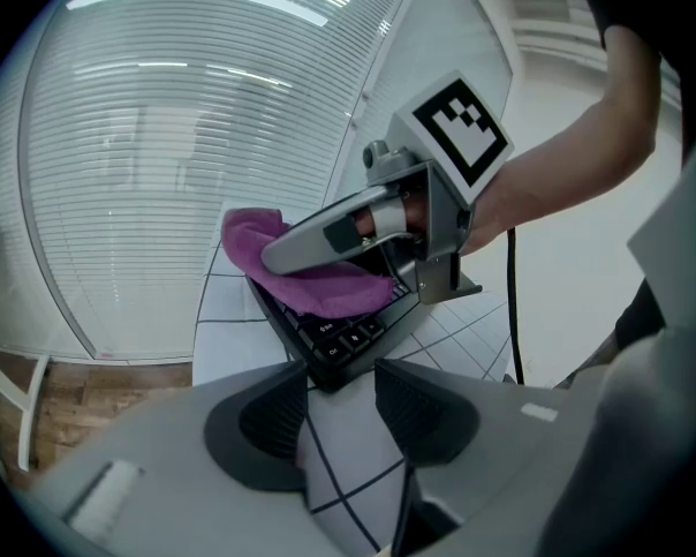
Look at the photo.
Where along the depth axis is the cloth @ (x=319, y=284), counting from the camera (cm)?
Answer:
approx. 14.5 cm
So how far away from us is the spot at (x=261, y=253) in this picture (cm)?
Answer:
approx. 13.4 cm
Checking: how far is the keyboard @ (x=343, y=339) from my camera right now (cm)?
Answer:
approx. 13.0 cm
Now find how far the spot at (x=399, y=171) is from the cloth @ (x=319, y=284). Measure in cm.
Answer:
approx. 10.3 cm
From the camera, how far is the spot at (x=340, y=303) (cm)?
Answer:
approx. 14.3 cm
